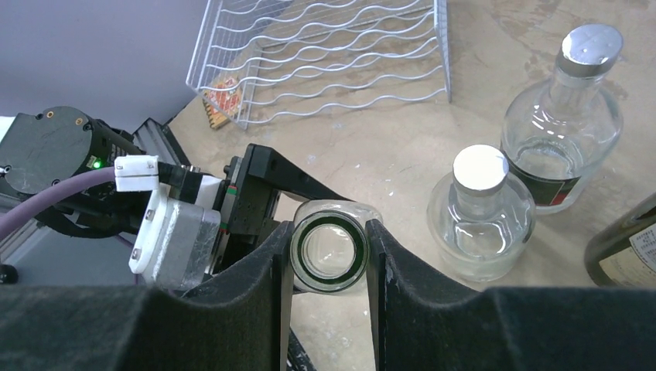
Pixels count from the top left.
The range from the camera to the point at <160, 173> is 0.164 m.
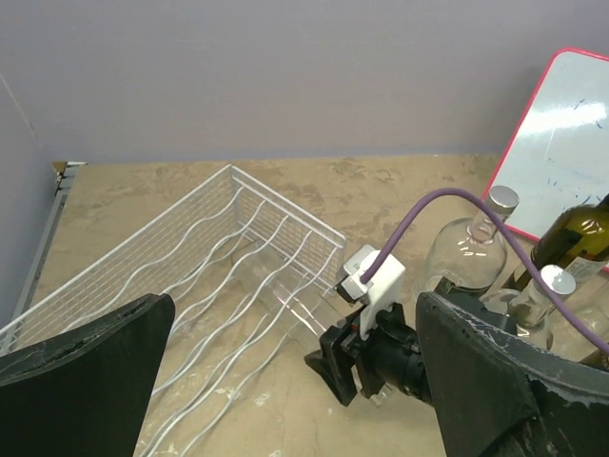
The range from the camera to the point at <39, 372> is 0.078 m.
